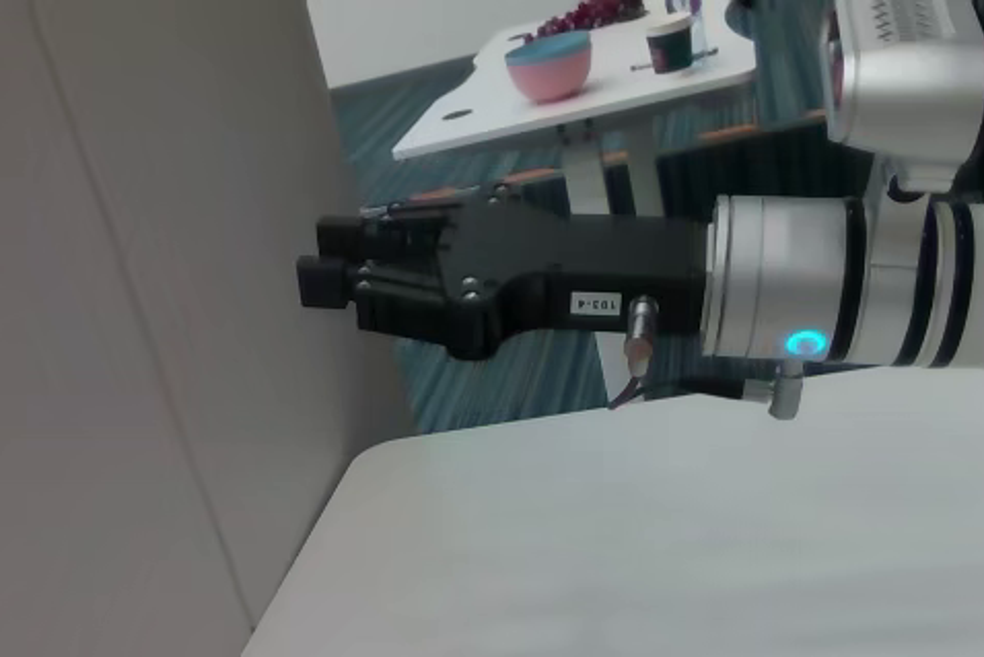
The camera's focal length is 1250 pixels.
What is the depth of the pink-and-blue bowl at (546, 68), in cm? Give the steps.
True span ≈ 11.3 cm
Opposite edges: (511, 78), (589, 60)
Apparent span = √((589 - 511)² + (78 - 60)²) = 80 px
Depth = focal length · true span / apparent span = 1250 · 11.3 / 80 = 176.6 cm
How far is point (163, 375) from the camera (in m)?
0.607
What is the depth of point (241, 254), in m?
0.708
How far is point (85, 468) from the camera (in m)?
0.537
